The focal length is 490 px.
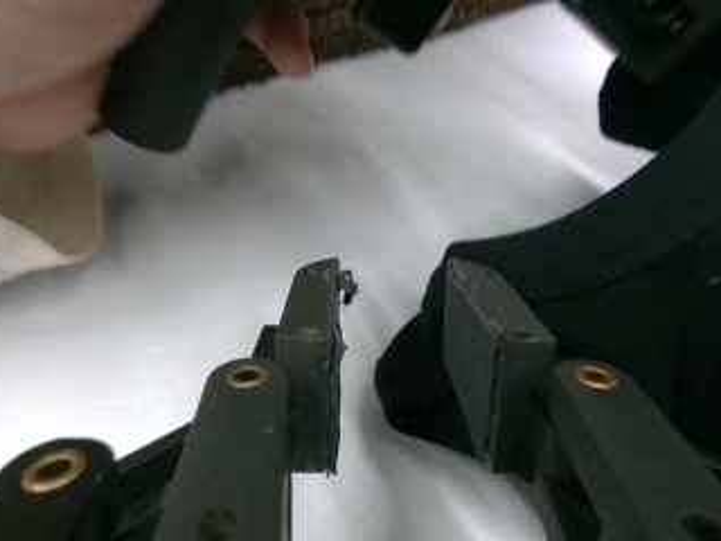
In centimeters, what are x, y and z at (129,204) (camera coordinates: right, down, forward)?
(-8.0, -2.3, 16.9)

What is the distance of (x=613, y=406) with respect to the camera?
0.062m

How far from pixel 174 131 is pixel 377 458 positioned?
97 mm

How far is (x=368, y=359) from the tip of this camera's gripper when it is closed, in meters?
0.029

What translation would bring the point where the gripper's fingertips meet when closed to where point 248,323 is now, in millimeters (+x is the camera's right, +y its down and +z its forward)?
(-39, 9, 30)

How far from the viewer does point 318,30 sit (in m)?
0.197

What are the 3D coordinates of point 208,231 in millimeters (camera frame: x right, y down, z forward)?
(-50, -13, 161)

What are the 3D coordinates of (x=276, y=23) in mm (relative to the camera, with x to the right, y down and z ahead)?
(-24, -69, 136)

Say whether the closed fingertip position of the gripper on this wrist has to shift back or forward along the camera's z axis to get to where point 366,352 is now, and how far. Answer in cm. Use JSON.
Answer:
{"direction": "forward", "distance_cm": 2.4}

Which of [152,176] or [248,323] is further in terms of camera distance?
[152,176]

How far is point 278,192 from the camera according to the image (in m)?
0.169

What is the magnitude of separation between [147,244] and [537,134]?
0.144 metres

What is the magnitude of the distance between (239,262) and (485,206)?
0.082 m

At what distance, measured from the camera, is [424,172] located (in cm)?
17.3

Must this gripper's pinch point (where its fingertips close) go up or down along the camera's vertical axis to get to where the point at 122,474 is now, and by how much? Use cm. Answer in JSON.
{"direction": "down", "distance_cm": 1.9}

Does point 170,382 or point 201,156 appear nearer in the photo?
point 170,382

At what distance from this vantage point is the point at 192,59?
11.3 cm

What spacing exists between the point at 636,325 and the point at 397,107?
4.95 inches

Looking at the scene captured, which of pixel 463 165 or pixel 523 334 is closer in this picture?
pixel 523 334

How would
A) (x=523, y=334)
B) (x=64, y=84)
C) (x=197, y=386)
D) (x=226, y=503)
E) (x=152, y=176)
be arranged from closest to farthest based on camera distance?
(x=226, y=503) → (x=523, y=334) → (x=64, y=84) → (x=197, y=386) → (x=152, y=176)

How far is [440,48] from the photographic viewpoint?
21.3 centimetres

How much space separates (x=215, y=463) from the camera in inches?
2.18

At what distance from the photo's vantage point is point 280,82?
203 mm

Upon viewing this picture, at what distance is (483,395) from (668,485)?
0.030 metres

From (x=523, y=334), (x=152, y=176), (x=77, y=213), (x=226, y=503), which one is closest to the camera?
(x=226, y=503)

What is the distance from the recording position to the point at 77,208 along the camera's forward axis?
156mm

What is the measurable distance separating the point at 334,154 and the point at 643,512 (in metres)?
0.152
